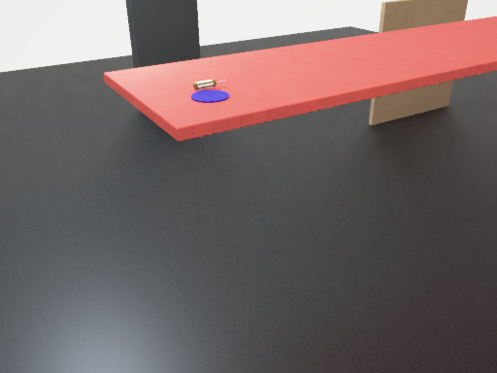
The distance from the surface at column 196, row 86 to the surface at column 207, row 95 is 5.8 centimeters.
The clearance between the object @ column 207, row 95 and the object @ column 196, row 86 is 1.2 centimeters.
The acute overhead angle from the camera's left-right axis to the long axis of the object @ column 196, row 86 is 34 deg.
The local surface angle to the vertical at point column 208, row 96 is 89 deg.
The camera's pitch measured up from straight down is 62 deg.
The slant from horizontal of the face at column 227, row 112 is 1 deg.
